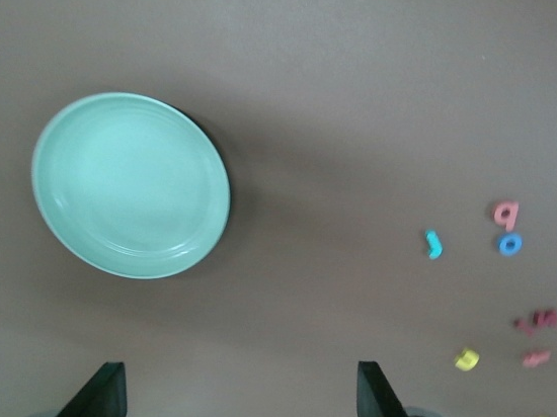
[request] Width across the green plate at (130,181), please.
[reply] Around 0.196 metres
